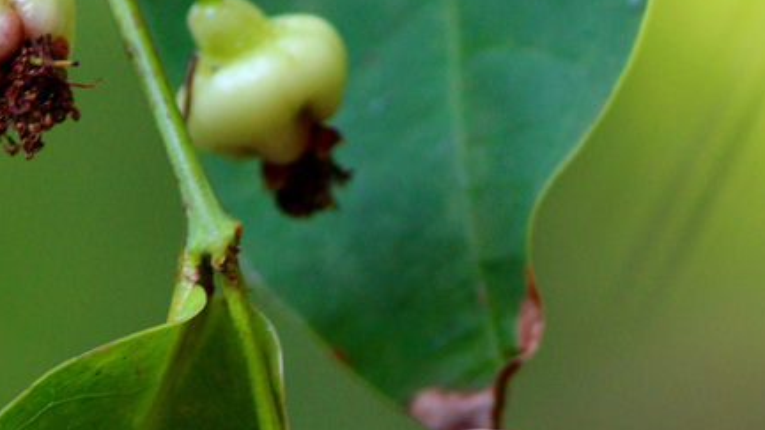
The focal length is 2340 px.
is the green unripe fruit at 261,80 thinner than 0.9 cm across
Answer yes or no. No.
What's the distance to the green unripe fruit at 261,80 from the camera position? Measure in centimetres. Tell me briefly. Maybe 26.8 cm.
